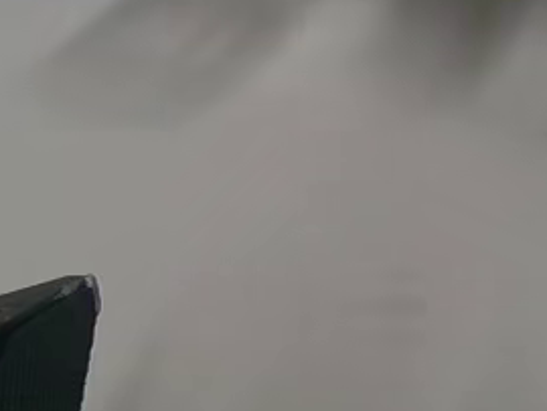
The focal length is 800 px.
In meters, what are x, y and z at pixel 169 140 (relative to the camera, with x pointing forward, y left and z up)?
(0.253, 0.033, 0.020)

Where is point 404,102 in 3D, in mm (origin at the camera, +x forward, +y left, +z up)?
(276, -45, 35)

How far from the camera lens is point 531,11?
32.9cm

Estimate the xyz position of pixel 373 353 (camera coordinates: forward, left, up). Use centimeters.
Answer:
(18.9, -2.4, -3.5)

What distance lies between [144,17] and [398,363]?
0.185 meters

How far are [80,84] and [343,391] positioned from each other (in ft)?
0.495

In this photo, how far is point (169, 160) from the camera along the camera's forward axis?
0.804ft

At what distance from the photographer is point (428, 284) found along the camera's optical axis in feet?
0.677

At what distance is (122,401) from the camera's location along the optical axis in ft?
0.575

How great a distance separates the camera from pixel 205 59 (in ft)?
0.954

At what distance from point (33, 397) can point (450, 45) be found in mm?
258

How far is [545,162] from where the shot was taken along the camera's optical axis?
25.0 cm

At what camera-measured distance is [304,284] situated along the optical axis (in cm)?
20.5

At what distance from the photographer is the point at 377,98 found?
0.910 feet

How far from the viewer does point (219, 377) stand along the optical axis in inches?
7.16
